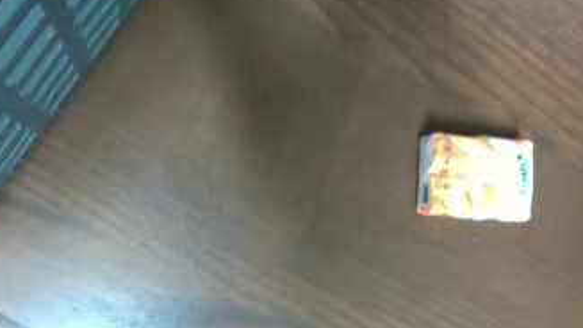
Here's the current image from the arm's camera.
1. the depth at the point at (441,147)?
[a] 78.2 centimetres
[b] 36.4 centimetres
b
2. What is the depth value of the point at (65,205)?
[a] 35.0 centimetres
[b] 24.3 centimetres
a
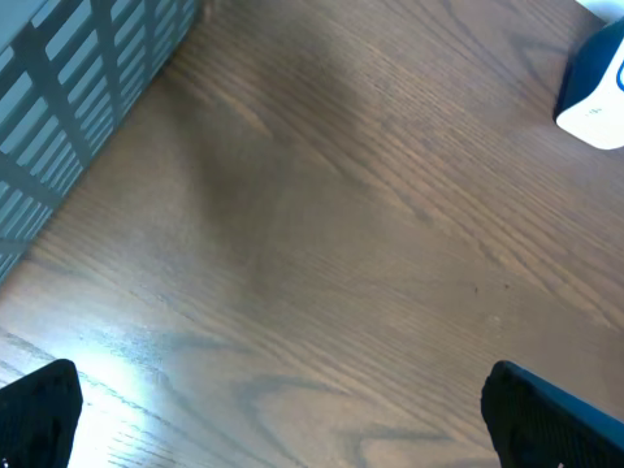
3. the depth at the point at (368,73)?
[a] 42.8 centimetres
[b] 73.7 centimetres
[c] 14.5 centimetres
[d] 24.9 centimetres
a
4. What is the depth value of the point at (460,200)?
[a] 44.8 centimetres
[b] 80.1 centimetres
a
